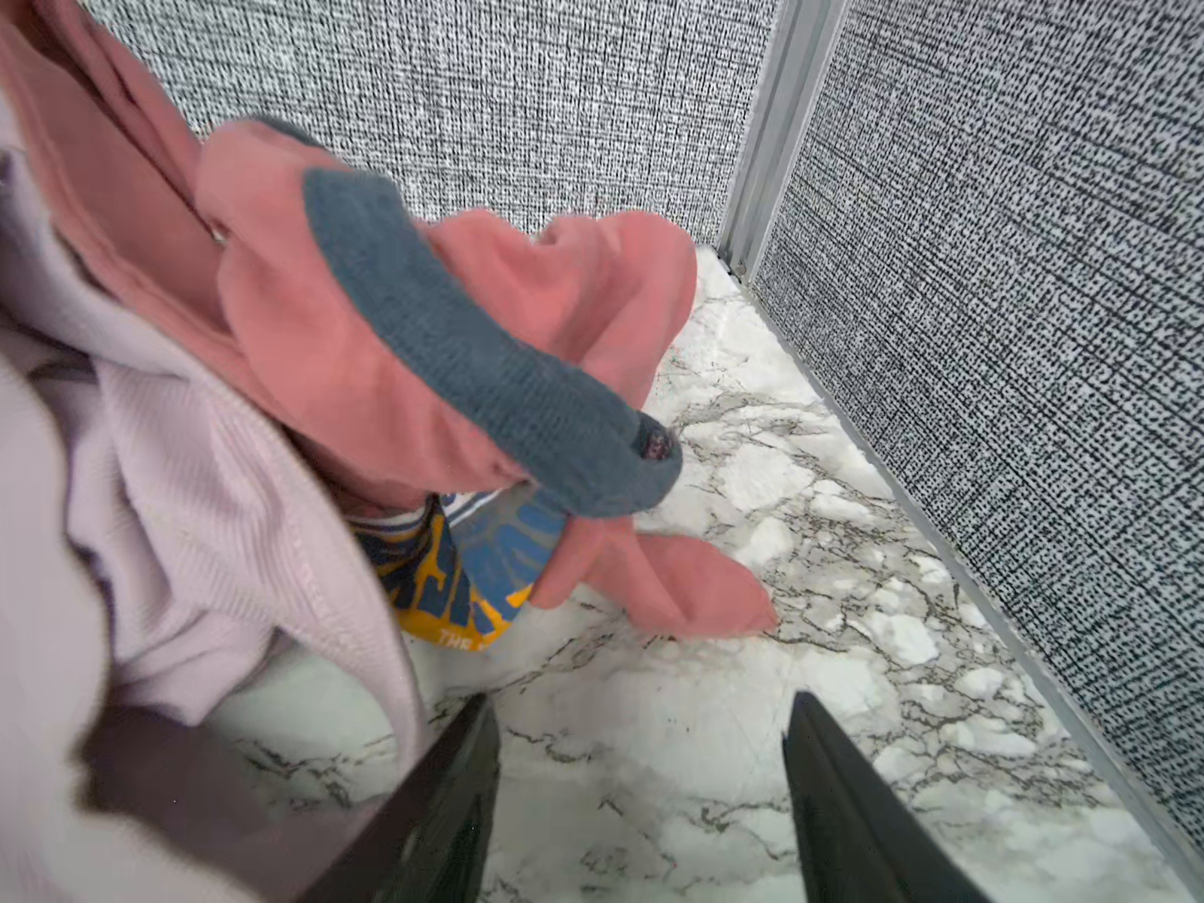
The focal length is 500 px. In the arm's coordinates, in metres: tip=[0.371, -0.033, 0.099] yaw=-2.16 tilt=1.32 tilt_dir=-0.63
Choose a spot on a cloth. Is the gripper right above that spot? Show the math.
Cloth: pixel (163, 193)
Going straight down, the gripper lands at: (591, 846)
Gap right in the image ≈ -0.129 m
Gap up in the image ≈ 0.097 m
Image right, in the arm's axes = (cos(yaw), sin(yaw)) = (cos(-2.16), sin(-2.16)) = (-0.556, -0.831)
Image up, in the arm's axes = (-sin(yaw), cos(yaw)) = (0.831, -0.556)
Move = gap right × image right + gap up × image up = -0.129 × (-0.556, -0.831) + 0.097 × (0.831, -0.556) = (0.152, 0.053) m
Goal = tip + move = (0.371, -0.033) + (0.152, 0.053) = (0.523, 0.020) m
Distance to move = √(0.152² + 0.053²) = 0.161 m
Lined up (within 0.02 m)? 0.161 ≥ 0.02, so no
